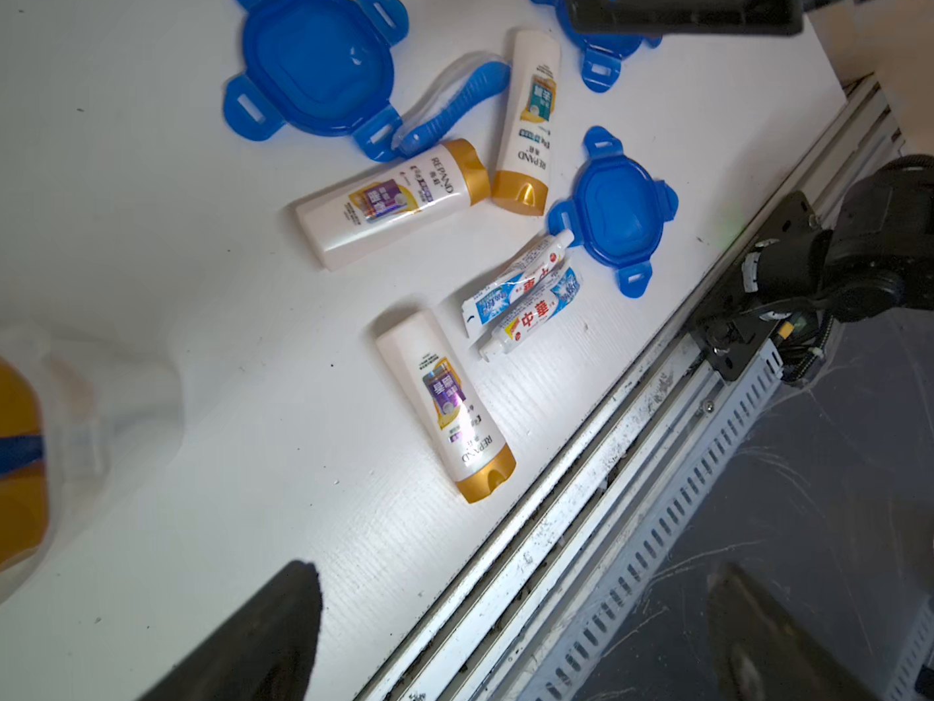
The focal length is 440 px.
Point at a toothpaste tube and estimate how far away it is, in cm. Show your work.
Location: (535, 263)
Opposite edges: (464, 324), (571, 232)
Apparent size = sqrt((571 - 464)^2 + (324 - 232)^2) = 141 px
Physical size: about 10.2 cm
Distance from the camera = focal length * physical size / apparent size = 440 * 10.2 / 141 = 31.8 cm
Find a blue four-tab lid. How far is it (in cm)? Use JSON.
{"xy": [618, 209], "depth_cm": 35.1}
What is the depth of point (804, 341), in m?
0.416
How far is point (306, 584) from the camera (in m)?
0.090
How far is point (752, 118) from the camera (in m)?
0.426
